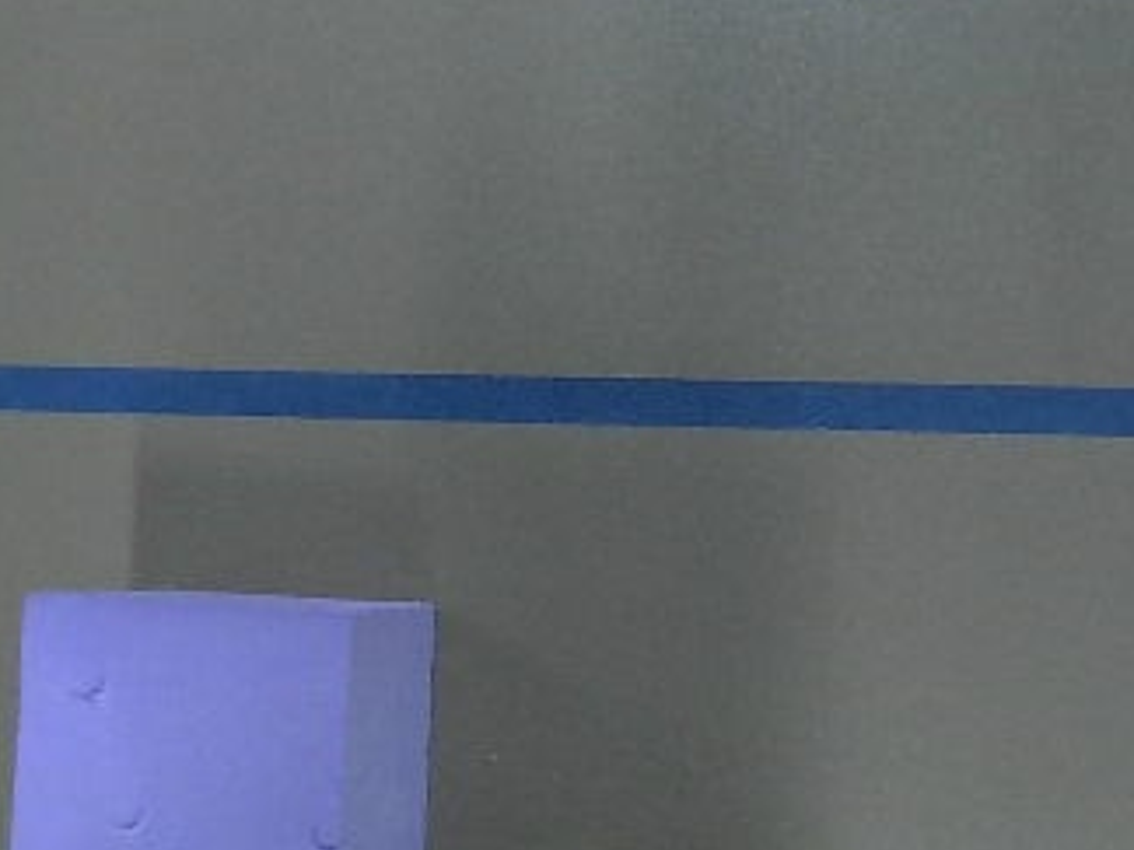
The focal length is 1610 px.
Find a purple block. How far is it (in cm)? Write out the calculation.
Position in the image: (222, 746)
Opposite edges: (19, 756), (424, 777)
Span in the image = √((424 - 19)² + (777 - 756)²) = 406 px
Physical span ≈ 7.8 cm
Distance from the camera = focal length · physical span / span in the image = 1610 · 7.8 / 406 = 30.9 cm
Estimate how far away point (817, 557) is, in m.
0.336
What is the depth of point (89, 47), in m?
0.352
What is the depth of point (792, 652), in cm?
33.7
